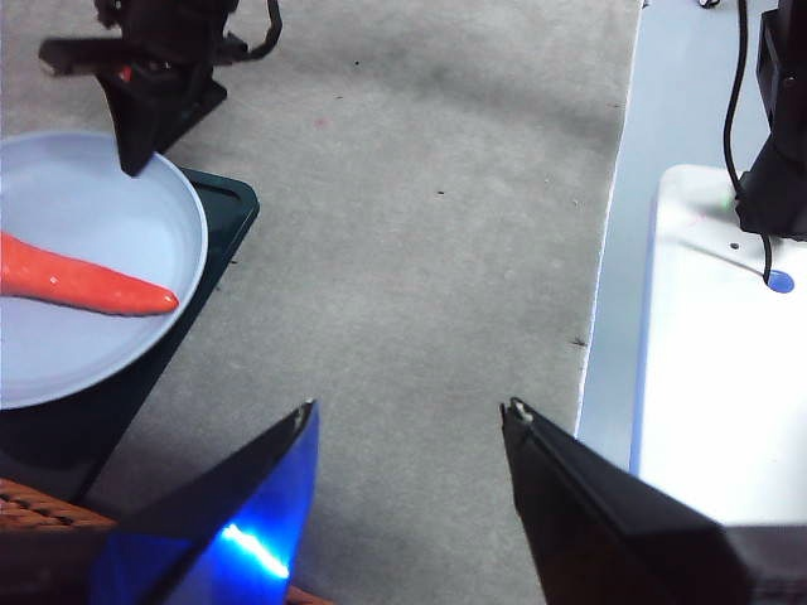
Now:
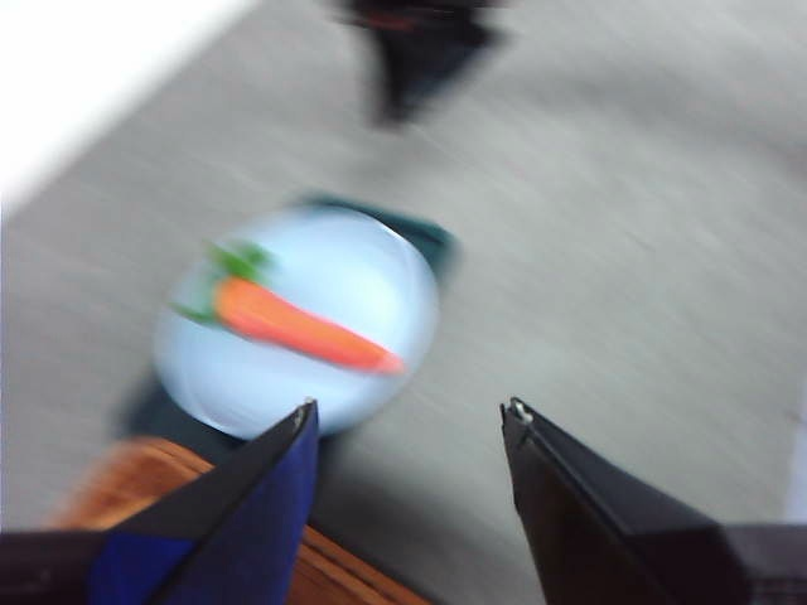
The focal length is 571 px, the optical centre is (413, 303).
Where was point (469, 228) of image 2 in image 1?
[262, 176]
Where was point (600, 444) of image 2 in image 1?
[402, 378]
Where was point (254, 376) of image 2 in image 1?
[12, 356]
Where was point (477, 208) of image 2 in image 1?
[269, 155]
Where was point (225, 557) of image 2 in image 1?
on the gripper
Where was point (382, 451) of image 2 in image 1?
[178, 419]
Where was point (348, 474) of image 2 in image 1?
[139, 449]
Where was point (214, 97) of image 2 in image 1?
out of view
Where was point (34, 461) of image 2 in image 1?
out of view
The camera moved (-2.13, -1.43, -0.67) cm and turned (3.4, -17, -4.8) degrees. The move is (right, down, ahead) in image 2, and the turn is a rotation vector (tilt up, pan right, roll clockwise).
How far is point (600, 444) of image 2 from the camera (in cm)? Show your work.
Match in image 1: (402, 378)
Lens distortion: small
With the camera's turn undone = (402, 378) rotated by (-3.4, 17, 4.8) degrees = (568, 423)
Parallax in x = 568 − 600 = -32 px
Pixels from centre = 568 − 413 = 155 px
Depth = (focal length × move right − pixels from centre × move ahead) ÷ parallax = (571 × (-2.13) − 155 × (-0.67)) ÷ (-32) = (-1216.23 − (-103.85)) ÷ (-32) = -1112.38 ÷ (-32) = 34.8 cm
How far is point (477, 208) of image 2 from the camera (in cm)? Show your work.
Match in image 1: (269, 155)
Lens distortion: small
With the camera's turn undone = (269, 155) rotated by (-3.4, 17, 4.8) degrees = (453, 190)
Parallax in x = 453 − 477 = -24 px
Pixels from centre = 453 − 413 = 40 px
Depth = (focal length × move right − pixels from centre × move ahead) ÷ parallax = (571 × (-2.13) − 40 × (-0.67)) ÷ (-24) = (-1216.23 − (-26.8)) ÷ (-24) = -1189.43 ÷ (-24) = 49.6 cm
